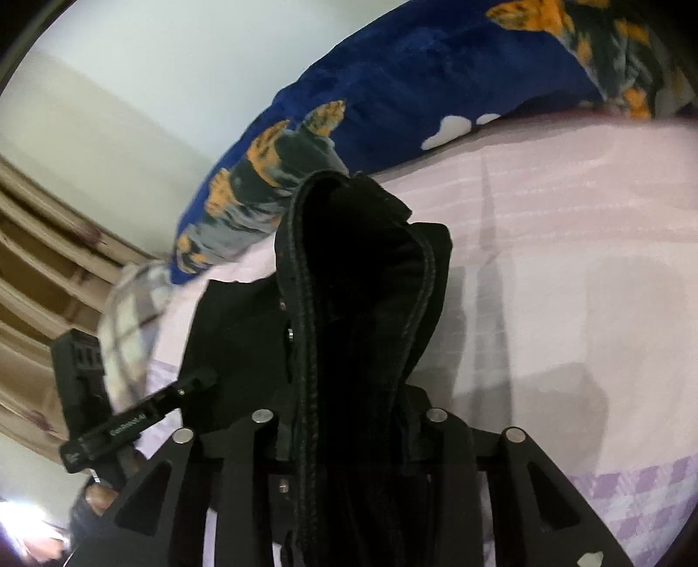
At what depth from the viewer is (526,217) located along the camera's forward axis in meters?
0.13

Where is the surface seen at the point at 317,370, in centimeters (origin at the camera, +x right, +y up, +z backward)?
(-0.9, -2.2, -7.6)

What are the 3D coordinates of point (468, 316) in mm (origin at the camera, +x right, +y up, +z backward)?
(66, -11, -136)

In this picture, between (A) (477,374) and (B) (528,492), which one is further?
(A) (477,374)

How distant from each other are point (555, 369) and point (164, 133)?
60.3 centimetres

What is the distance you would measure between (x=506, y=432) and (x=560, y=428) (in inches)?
1.99

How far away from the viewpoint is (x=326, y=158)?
0.21m

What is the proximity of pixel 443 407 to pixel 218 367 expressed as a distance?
0.583 feet

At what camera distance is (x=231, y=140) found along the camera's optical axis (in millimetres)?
362

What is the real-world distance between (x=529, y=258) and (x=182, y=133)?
1.725 feet

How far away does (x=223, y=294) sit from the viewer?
23.6 centimetres

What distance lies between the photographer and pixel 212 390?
7.77 inches

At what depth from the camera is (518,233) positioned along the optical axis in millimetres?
133

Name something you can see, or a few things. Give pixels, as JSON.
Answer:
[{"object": "pants", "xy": [349, 270]}]

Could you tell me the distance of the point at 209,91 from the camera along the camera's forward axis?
27.4 centimetres

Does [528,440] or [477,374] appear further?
[477,374]

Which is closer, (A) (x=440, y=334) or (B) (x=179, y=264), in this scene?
(A) (x=440, y=334)

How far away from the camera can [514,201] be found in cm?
14.2
